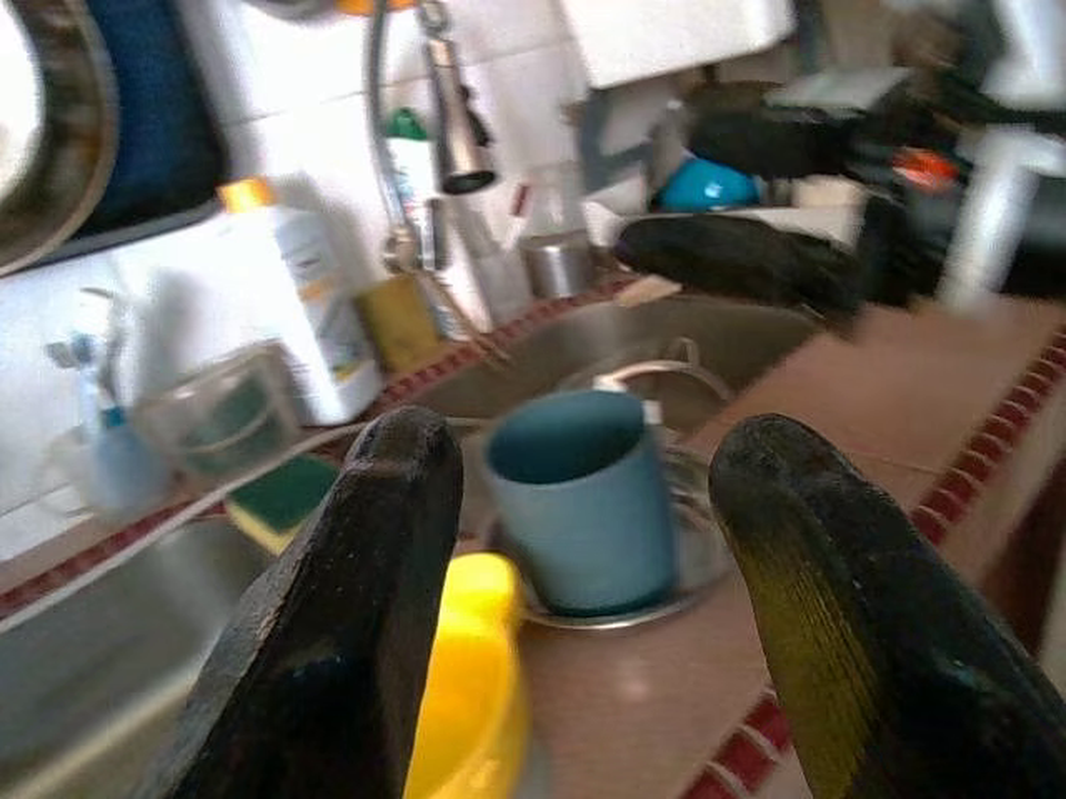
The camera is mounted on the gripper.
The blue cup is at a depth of 27.5 centimeters.
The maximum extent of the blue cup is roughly 11.0 centimeters.
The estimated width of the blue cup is 7.6 centimeters.
